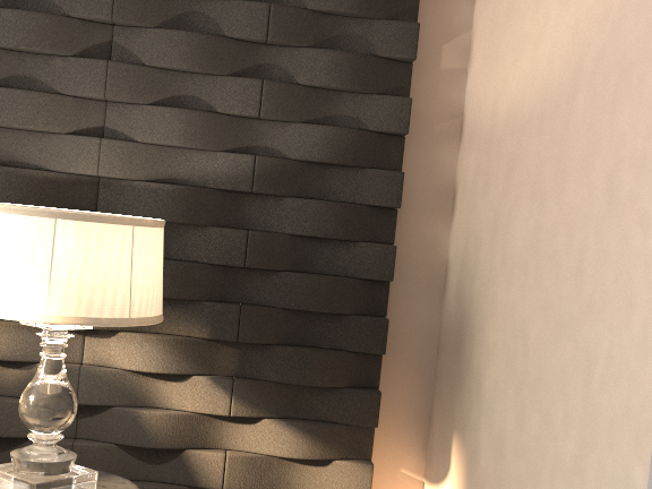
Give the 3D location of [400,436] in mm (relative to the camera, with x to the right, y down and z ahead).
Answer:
(209, 541, 2786)

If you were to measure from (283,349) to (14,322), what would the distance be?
2.30 ft

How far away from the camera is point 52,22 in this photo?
258 cm

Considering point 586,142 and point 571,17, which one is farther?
point 571,17

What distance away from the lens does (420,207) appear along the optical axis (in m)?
2.77

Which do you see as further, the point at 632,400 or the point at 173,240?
the point at 173,240

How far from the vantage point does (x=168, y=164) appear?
8.69ft

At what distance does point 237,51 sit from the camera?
104 inches

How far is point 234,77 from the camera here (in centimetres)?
264

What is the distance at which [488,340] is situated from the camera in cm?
223

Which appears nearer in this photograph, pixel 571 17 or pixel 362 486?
pixel 571 17

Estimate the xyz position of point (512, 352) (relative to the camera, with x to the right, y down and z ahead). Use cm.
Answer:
(38, 22, 203)

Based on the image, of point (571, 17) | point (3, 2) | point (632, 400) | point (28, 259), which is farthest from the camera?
point (3, 2)

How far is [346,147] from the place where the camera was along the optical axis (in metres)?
2.66

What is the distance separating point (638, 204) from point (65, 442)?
5.67 feet

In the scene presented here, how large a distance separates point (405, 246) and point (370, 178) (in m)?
0.23

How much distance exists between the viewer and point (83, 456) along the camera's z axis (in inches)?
103

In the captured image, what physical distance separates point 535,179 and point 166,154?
107 cm

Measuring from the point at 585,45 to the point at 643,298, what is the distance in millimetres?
569

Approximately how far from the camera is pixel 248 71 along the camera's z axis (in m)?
2.66

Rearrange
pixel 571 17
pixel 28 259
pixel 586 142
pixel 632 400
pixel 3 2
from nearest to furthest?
pixel 632 400
pixel 586 142
pixel 571 17
pixel 28 259
pixel 3 2

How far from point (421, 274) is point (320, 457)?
58 centimetres

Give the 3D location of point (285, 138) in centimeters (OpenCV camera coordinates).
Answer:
(-11, -28, 267)
